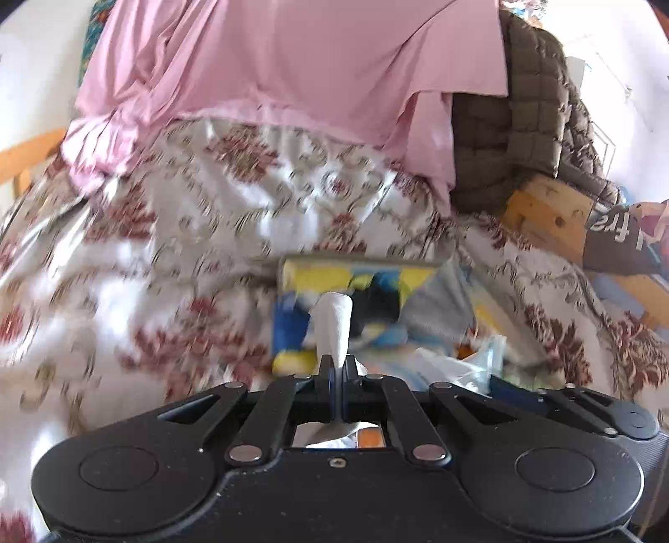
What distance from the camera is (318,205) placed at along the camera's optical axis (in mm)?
558

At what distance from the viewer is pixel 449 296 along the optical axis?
13.97 inches

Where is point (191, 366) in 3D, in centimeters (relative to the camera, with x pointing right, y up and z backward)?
(-12.9, -6.9, -24.9)

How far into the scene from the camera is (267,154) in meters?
0.578

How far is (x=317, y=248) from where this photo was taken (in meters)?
0.525

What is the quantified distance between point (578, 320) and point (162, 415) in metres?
0.550

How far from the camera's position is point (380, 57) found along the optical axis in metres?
0.805

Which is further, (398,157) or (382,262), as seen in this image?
(398,157)

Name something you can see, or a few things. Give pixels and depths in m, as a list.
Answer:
- pink sheet (293, 71): 0.759 m
- brown quilted blanket (523, 121): 0.591 m
- floral bedspread (167, 251): 0.409 m
- white cloth (335, 326): 0.155 m
- grey tray (360, 263): 0.519 m

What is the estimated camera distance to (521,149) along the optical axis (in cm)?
59.8

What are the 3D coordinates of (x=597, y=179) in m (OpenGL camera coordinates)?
(0.726, 0.305, -0.612)

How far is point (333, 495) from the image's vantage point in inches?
1.91

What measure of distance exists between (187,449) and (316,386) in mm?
51

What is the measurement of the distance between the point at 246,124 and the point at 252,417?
67.2 centimetres

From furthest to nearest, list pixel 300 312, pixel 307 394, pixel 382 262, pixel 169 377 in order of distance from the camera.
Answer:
pixel 382 262, pixel 300 312, pixel 169 377, pixel 307 394

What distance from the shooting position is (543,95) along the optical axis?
53.6 centimetres

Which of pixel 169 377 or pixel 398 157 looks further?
pixel 398 157

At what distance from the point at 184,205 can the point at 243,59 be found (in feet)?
1.895
